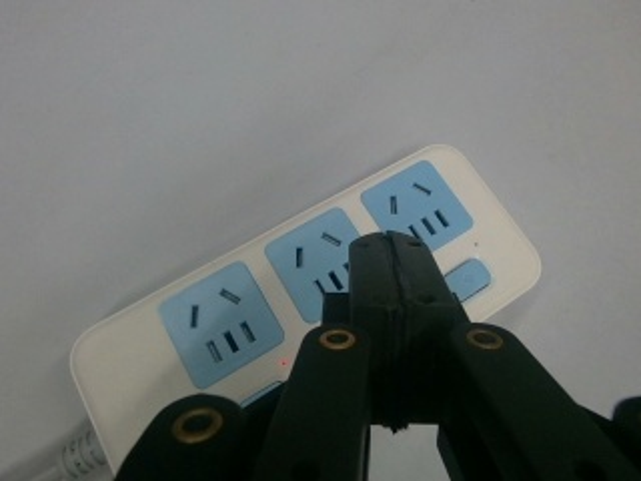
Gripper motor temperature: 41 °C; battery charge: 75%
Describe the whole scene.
A white power strip with blue socket panels lies at an angle on a plain pale surface. A dark gripper with brass-coloured rings at its joints reaches in from the bottom and covers part of the strip. A light-coloured cord leaves the strip at the lower left.
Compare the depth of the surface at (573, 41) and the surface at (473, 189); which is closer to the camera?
The surface at (473, 189).
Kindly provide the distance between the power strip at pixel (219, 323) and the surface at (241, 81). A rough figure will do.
Approximately 13 centimetres.
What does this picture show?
It shows a robot gripper positioned over a white and blue power strip on a plain light surface.
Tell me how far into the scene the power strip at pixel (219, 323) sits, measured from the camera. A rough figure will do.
Approximately 15 centimetres.
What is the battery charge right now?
The battery charge is 75%.
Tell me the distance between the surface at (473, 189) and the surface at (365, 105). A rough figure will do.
Approximately 8 centimetres.
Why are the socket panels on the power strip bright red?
They aren't red; the socket panels are light blue.
